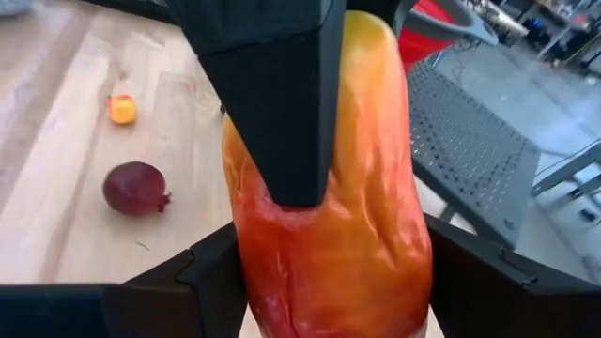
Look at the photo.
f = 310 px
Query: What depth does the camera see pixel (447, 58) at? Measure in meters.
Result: It's about 3.645 meters away.
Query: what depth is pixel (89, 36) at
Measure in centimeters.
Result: Estimated at 39.8 centimeters.
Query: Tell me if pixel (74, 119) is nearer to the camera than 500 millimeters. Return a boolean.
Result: True
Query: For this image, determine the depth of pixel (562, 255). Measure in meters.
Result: Somewhere near 2.001 meters.
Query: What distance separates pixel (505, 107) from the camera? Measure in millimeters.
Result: Pixel (505, 107) sits about 3333 millimeters away.
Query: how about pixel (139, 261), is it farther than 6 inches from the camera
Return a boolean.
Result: True
